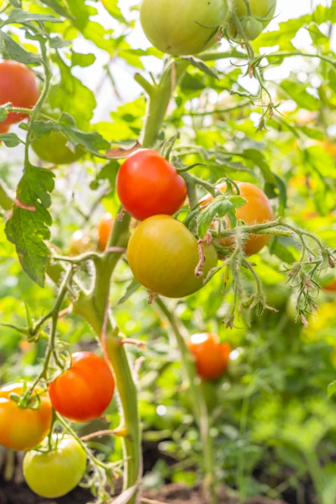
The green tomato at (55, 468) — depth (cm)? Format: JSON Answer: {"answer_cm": 62.7}
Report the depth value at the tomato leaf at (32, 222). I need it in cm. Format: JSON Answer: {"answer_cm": 57.8}
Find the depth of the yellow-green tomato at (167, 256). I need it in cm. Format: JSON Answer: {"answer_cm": 51.3}
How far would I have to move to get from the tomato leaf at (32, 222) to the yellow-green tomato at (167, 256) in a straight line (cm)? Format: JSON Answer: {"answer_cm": 12.8}
